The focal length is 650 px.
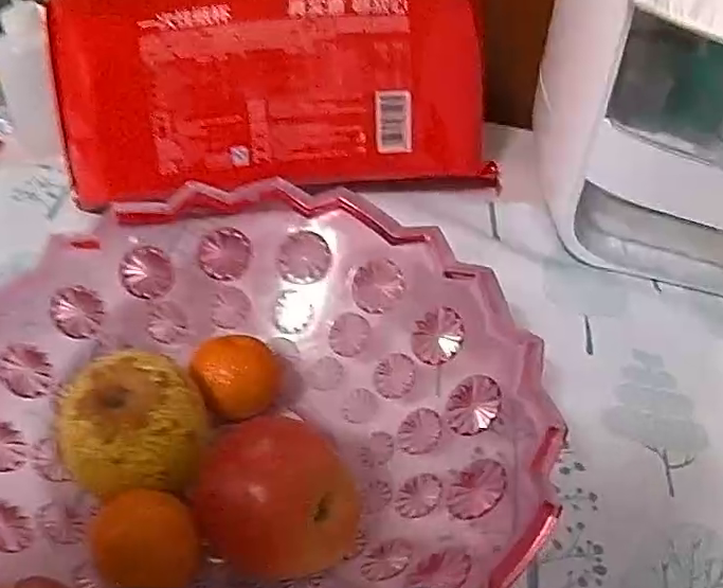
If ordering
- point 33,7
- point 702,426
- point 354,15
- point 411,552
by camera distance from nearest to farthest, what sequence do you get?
point 411,552, point 702,426, point 354,15, point 33,7

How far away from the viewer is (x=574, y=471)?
1.047ft

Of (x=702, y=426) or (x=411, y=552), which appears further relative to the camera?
(x=702, y=426)

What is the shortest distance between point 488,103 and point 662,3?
28.8cm

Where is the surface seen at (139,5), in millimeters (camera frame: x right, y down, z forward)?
(-126, -183, 354)

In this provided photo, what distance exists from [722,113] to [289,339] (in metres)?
0.29

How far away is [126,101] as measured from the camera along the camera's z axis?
37.9cm

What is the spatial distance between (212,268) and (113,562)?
0.17 metres

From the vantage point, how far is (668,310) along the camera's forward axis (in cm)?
41.0

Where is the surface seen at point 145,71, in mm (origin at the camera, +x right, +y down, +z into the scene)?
(-127, -144, 373)

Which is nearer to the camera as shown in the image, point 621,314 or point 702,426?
point 702,426

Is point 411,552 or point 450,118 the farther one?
point 450,118

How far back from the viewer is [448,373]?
0.31m

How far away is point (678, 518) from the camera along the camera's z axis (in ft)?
1.00

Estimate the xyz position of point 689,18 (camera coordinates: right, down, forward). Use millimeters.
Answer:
(157, -138, 261)

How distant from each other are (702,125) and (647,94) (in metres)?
0.04

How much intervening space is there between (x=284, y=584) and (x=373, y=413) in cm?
9.9

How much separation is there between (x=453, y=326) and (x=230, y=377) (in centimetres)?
11.0

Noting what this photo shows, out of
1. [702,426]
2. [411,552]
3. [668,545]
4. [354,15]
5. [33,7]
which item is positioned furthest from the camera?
[33,7]

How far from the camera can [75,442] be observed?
245 millimetres

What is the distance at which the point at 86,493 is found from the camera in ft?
0.89

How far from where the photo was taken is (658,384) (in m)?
0.37

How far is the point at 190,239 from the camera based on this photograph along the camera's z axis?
1.129ft
